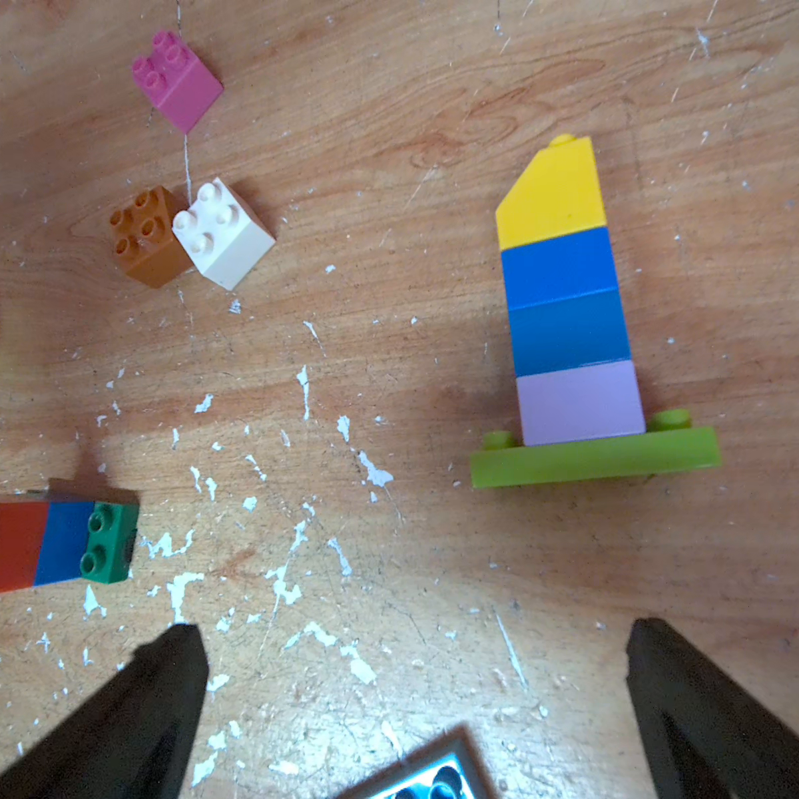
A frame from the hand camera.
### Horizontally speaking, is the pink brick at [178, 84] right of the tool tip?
No.

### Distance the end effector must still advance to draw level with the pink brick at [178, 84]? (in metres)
0.203

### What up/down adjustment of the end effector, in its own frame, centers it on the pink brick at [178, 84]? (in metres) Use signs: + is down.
-0.115

